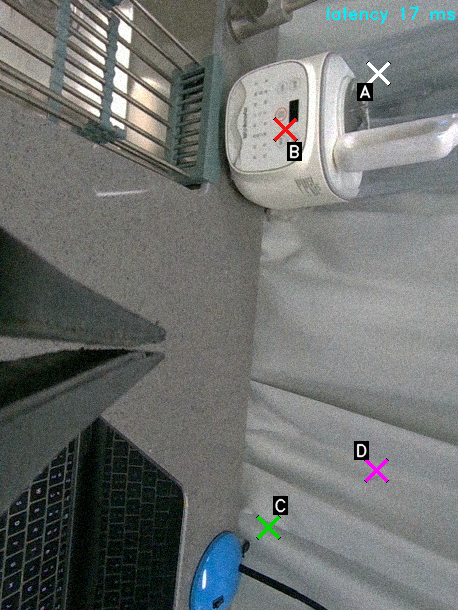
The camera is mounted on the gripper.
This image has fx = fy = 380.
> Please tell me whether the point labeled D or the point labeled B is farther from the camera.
the point labeled D
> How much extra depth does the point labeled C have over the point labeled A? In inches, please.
6.7 inches
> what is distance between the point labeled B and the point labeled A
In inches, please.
6.3 inches
